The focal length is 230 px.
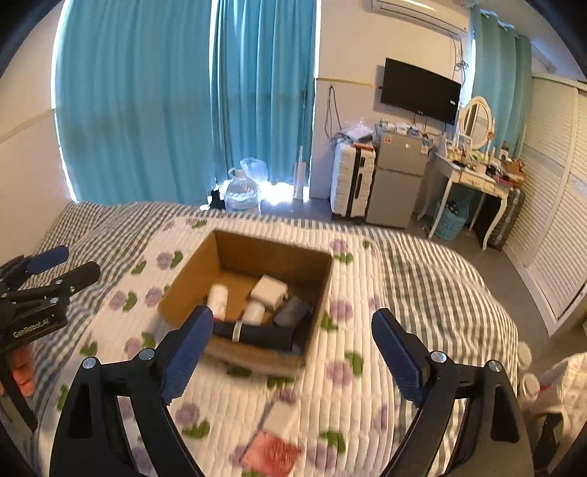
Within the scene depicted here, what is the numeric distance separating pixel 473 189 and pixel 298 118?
6.084 feet

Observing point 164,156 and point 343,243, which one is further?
point 164,156

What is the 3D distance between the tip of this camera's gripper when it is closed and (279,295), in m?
0.271

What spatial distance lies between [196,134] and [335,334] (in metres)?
1.868

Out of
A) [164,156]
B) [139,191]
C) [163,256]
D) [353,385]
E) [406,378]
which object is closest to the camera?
[406,378]

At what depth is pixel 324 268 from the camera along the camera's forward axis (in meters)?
0.384

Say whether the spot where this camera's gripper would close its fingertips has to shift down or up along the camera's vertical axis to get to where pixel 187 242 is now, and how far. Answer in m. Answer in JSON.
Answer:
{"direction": "up", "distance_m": 0.047}

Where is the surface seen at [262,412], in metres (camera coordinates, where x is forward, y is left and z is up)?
(0.279, 0.047, -0.256)

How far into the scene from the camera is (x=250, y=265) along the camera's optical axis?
16.98 inches

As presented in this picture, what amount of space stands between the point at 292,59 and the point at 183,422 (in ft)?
7.546

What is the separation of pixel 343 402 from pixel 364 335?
127 mm

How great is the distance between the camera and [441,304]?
1.176 ft

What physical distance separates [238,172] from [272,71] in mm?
1053

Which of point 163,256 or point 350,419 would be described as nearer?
point 350,419

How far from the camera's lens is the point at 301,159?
206.4cm

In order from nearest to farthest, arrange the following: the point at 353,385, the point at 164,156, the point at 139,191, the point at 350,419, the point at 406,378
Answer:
the point at 406,378
the point at 350,419
the point at 353,385
the point at 139,191
the point at 164,156

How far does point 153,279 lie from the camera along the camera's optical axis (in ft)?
1.358

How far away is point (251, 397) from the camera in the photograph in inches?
11.61

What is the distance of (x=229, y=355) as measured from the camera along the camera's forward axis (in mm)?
275

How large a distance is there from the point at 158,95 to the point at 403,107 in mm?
1866

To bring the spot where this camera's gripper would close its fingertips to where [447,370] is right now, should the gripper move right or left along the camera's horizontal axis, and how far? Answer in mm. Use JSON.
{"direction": "right", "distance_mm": 54}

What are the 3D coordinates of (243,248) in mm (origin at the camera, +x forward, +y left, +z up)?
(404, 89, -3)

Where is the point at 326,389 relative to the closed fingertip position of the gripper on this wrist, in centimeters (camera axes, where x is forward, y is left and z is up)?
(16.2, -5.0, -17.9)

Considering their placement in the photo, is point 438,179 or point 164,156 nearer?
point 164,156

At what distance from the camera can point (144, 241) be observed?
18.87 inches

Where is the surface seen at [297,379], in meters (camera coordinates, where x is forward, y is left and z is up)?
(0.309, -0.006, -0.207)

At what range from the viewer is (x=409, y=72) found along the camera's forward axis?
1.257 m
